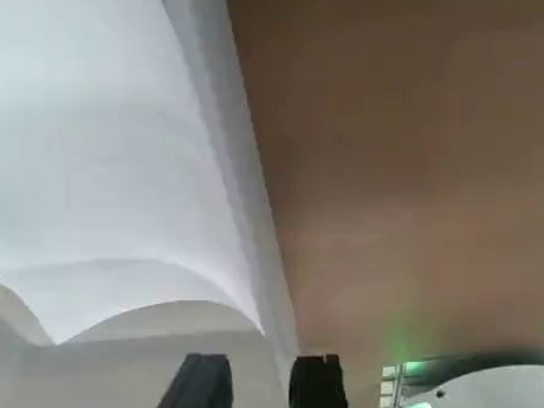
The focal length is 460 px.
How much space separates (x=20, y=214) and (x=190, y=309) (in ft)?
0.432

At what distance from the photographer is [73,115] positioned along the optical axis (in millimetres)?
222

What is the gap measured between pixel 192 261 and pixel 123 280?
0.177ft

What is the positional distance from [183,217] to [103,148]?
5.9 centimetres

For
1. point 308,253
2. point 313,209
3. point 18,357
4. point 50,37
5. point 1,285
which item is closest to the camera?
point 50,37

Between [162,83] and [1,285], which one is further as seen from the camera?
[1,285]

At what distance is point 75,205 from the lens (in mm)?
263

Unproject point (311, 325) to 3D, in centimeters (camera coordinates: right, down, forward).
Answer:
(3.2, 9.8, 36.1)

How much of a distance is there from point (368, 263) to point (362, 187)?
7.0cm

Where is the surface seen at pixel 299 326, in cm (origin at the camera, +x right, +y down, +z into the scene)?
(2.2, 9.9, 36.2)

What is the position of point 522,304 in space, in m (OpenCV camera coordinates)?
(0.195, 0.078, 0.343)

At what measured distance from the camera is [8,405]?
13.70 inches

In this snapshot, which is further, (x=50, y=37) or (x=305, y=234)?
(x=305, y=234)

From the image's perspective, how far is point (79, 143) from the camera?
0.767ft

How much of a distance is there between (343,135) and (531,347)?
0.303 m

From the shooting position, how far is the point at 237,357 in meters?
0.353

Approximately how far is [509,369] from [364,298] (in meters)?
0.170

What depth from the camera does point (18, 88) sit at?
21.3 cm

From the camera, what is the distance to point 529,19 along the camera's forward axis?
189 mm

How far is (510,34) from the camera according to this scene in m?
0.193

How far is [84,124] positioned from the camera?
0.226m

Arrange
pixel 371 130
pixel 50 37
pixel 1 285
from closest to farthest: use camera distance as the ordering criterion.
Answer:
pixel 50 37
pixel 371 130
pixel 1 285
